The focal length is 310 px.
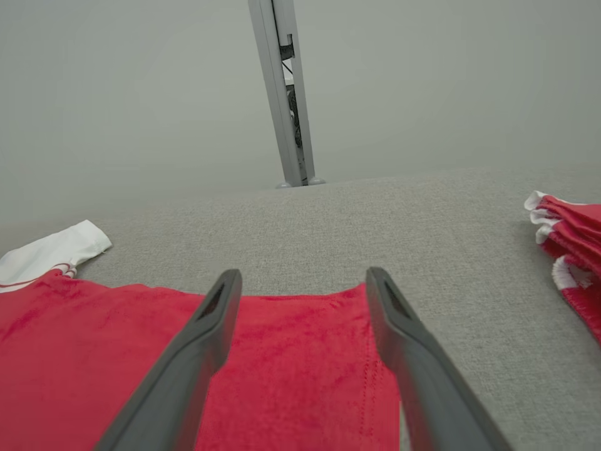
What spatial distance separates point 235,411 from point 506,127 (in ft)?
2.235

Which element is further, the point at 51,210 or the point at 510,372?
the point at 51,210

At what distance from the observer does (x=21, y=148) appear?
68.3 cm

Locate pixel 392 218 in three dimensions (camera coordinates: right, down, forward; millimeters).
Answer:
(84, -6, 285)

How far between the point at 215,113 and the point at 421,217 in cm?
48.6

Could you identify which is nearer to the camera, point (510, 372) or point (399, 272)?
point (510, 372)

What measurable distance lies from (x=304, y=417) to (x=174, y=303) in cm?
11.9

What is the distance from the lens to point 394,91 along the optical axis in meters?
0.584

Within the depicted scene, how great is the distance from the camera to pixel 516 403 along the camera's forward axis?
0.457ft

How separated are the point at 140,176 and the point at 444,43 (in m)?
0.658

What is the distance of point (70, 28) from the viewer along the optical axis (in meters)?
0.557

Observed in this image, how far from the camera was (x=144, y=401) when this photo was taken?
57 mm

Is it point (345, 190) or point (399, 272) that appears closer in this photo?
point (399, 272)

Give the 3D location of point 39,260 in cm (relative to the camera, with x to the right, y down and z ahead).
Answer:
(-25.5, 3.4, 29.3)

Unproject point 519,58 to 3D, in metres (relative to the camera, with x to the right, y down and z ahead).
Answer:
(0.375, -0.285, 0.539)

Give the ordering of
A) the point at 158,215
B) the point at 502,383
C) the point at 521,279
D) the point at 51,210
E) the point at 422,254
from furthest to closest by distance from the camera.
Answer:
1. the point at 51,210
2. the point at 158,215
3. the point at 422,254
4. the point at 521,279
5. the point at 502,383

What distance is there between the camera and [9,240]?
0.375 metres

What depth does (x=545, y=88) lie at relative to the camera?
558mm

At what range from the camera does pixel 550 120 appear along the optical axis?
0.586 m

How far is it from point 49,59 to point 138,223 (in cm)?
48.6

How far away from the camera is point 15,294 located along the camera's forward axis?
248 mm

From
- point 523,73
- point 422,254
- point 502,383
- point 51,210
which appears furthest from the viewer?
point 51,210

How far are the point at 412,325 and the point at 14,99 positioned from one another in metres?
0.870
